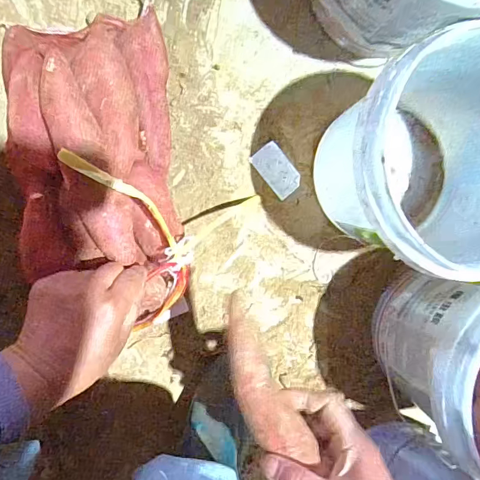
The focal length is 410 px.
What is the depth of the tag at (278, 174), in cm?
48.7
